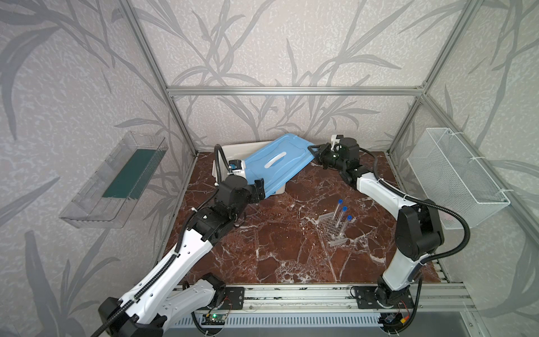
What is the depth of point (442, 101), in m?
0.89
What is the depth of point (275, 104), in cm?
105.2
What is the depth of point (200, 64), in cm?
89.0
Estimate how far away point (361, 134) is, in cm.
120.4
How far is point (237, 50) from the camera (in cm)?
85.4
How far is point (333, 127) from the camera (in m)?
1.17
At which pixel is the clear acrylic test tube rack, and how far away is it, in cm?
(336, 236), 90.2 cm
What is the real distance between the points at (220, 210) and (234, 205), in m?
0.04
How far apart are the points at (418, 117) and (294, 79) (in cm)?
65.6
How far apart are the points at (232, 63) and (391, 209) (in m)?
0.83
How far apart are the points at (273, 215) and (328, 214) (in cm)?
25.3
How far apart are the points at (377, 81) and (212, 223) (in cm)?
93.7
